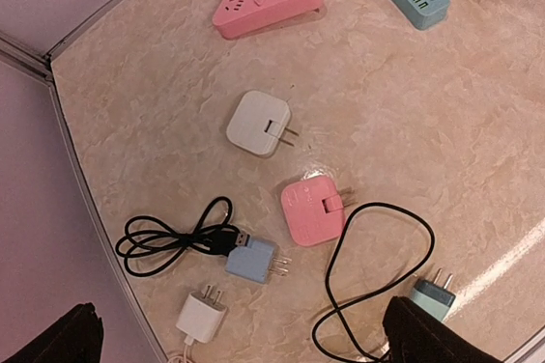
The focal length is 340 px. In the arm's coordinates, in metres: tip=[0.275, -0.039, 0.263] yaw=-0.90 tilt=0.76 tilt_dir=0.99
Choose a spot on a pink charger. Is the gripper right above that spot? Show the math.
Pink charger: at (314, 211)
Spot straight below the gripper: (313, 263)
Gap right in the picture: about 0.004 m
Gap up in the picture: about 0.052 m
Picture right, in the arm's axes = (cos(yaw), sin(yaw)) = (cos(-0.90), sin(-0.90)) = (0.622, -0.783)
Picture up, in the arm's axes = (-sin(yaw), cos(yaw)) = (0.783, 0.622)
Move = gap right * picture right + gap up * picture up = 0.004 * (0.622, -0.783) + 0.052 * (0.783, 0.622) = (0.043, 0.029) m
Target = tip + move = (0.275, -0.039) + (0.043, 0.029) = (0.318, -0.010) m
Distance to move = sqrt(0.043^2 + 0.029^2) = 0.052 m
Lined up (within 0.02 m)? 0.052 >= 0.02, so no
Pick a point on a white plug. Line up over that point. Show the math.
White plug: at (260, 120)
Spot straight below the gripper: (313, 263)
Gap right in the picture: about -0.046 m
Gap up in the picture: about 0.153 m
Picture right, in the arm's axes = (cos(yaw), sin(yaw)) = (cos(-0.90), sin(-0.90)) = (0.622, -0.783)
Picture up, in the arm's axes = (-sin(yaw), cos(yaw)) = (0.783, 0.622)
Move = gap right * picture right + gap up * picture up = -0.046 * (0.622, -0.783) + 0.153 * (0.783, 0.622) = (0.091, 0.131) m
Target = tip + move = (0.275, -0.039) + (0.091, 0.131) = (0.366, 0.092) m
Distance to move = sqrt(0.091^2 + 0.131^2) = 0.160 m
Already lined up (within 0.02 m)? 0.160 >= 0.02, so no
